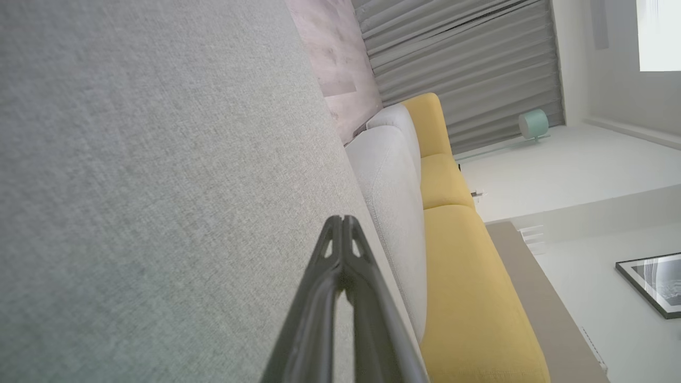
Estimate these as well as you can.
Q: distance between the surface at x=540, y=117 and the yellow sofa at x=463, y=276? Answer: Looks like 256.8 cm.
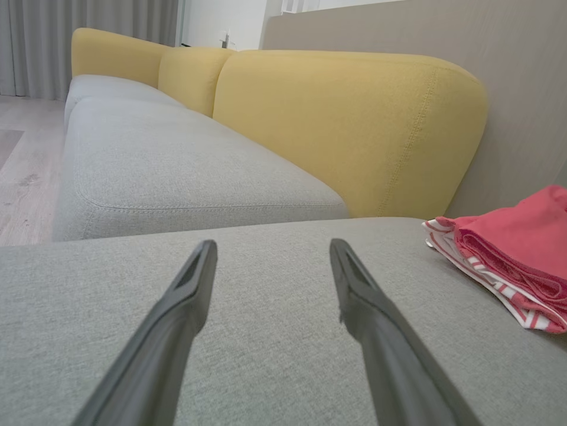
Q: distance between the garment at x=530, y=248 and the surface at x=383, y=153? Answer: Looks like 40.4 cm.
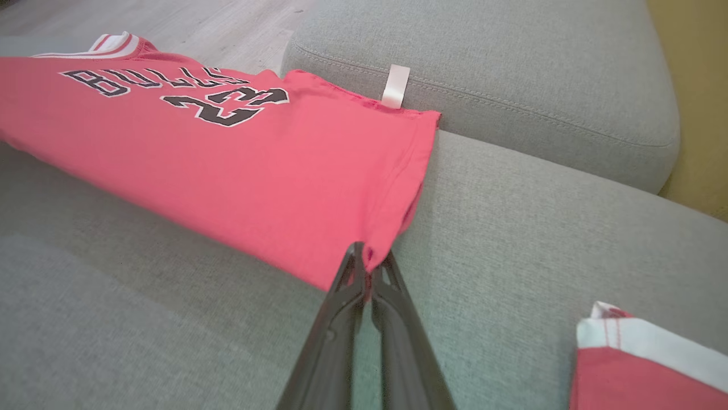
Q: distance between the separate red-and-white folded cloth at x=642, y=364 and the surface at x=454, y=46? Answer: Looks like 36.8 cm.
